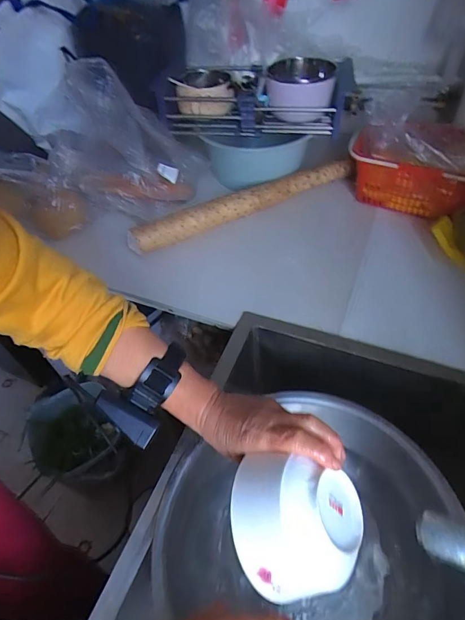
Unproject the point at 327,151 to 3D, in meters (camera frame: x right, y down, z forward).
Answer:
(0.193, -0.319, 0.736)

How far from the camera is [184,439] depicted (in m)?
0.457

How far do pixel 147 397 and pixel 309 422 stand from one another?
0.161m

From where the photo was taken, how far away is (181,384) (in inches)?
14.85

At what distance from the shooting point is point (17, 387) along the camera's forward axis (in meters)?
1.346

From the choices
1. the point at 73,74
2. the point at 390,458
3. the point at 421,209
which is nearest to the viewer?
the point at 390,458

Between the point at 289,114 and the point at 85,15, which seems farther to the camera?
the point at 85,15

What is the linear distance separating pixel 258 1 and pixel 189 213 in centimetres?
47.9

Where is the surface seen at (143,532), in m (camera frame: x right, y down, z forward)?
(-0.093, 0.235, 0.390)

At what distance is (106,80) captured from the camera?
0.600 meters

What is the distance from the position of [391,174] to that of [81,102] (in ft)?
1.888

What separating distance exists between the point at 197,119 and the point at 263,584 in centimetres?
75.4

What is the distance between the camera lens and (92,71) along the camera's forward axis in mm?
606

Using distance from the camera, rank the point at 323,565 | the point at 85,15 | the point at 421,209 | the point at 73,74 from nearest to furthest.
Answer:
the point at 323,565, the point at 73,74, the point at 421,209, the point at 85,15

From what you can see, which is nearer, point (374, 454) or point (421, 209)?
point (374, 454)

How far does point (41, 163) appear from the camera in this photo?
79.6 centimetres

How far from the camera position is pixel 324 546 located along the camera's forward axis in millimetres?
285

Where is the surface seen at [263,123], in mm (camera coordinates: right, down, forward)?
(62, -375, 734)

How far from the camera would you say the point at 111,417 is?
36.7 centimetres

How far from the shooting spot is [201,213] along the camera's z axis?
67.9 cm

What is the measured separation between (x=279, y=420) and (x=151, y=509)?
18.6 centimetres

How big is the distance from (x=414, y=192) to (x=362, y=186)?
99mm

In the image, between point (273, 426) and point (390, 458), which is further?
point (390, 458)
